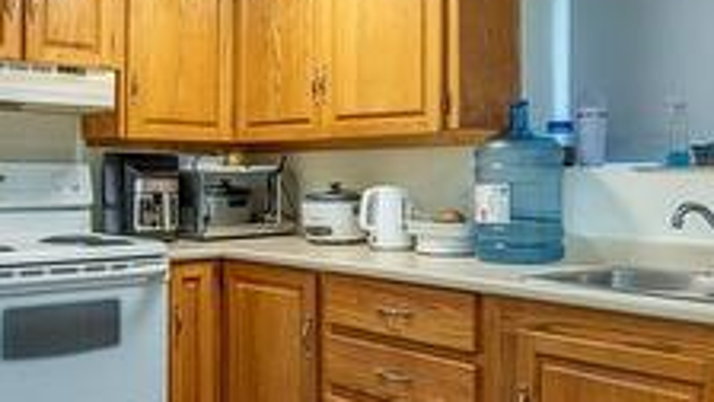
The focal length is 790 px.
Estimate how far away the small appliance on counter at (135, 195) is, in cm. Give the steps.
Endpoints: (140, 152), (140, 236)
Actual size ≈ 32.8 cm
Apparent size = 236 - 152 = 84 px
Depth = focal length · actual size / apparent size = 790 · 32.8 / 84 = 308.5 cm
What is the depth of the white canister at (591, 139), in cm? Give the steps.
Endpoints: (591, 105), (591, 166)
Actual size ≈ 19.8 cm
Apparent size = 166 - 105 = 61 px
Depth = focal length · actual size / apparent size = 790 · 19.8 / 61 = 256.4 cm
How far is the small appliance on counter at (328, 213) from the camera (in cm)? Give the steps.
Endpoints: (299, 213), (360, 213)
Actual size ≈ 22.8 cm
Apparent size = 360 - 299 = 61 px
Depth = focal length · actual size / apparent size = 790 · 22.8 / 61 = 295.3 cm
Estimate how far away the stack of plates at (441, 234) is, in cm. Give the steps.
Endpoints: (410, 235), (472, 235)
Actual size ≈ 20.3 cm
Apparent size = 472 - 410 = 62 px
Depth = focal length · actual size / apparent size = 790 · 20.3 / 62 = 258.7 cm
